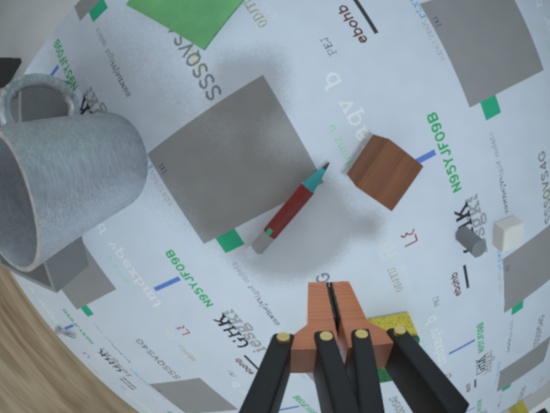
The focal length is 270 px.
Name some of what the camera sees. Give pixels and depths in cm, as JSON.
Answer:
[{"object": "bolt", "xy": [60, 330], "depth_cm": 29.1}, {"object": "block", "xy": [384, 171], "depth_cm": 14.8}, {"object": "marker", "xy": [285, 215], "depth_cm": 18.8}, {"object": "cap", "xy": [470, 241], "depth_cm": 16.9}, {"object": "mug", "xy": [59, 174], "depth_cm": 10.8}]

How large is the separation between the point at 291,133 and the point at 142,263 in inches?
7.05

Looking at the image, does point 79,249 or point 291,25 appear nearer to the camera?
point 291,25

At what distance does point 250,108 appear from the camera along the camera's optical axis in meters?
0.177

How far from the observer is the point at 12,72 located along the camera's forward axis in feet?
2.994

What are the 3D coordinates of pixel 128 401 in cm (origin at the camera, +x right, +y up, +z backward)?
(-26.8, -35.4, -35.0)

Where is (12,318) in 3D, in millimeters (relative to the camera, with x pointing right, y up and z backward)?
(-460, -195, -281)

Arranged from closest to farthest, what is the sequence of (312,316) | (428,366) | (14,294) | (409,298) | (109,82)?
(428,366) < (312,316) < (109,82) < (409,298) < (14,294)

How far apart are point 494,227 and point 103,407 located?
2.209 feet

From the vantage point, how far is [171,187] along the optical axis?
0.203 metres

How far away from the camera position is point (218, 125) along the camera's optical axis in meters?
0.183

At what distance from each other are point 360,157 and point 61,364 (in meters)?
0.580

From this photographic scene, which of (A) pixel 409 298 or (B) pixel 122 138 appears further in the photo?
(A) pixel 409 298

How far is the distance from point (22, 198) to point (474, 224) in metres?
0.365

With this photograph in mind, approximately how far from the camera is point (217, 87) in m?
0.174

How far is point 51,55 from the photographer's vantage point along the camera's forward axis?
0.170 metres

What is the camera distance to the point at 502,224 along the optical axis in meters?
0.177

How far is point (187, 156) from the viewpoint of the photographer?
193mm
